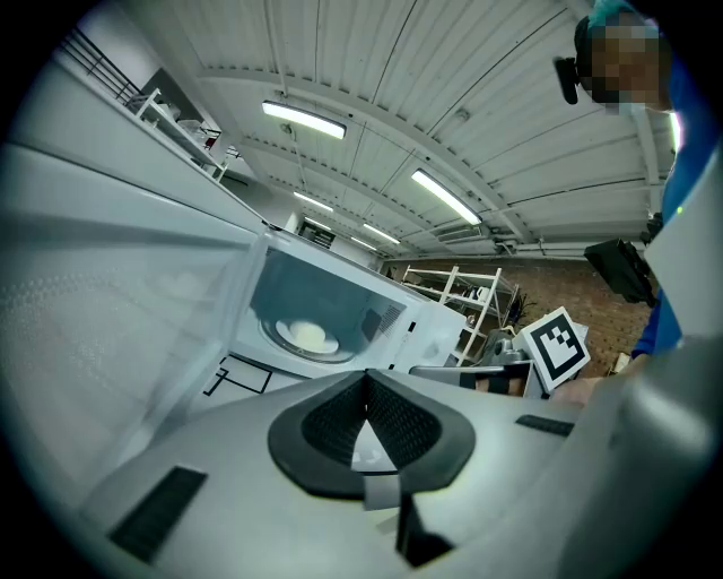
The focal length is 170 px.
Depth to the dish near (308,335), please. 37.8 centimetres
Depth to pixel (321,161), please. 311.6 centimetres
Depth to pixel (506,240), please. 249.1 centimetres
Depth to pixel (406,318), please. 34.7 centimetres
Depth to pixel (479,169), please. 173.5 centimetres
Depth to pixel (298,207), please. 456.6 centimetres
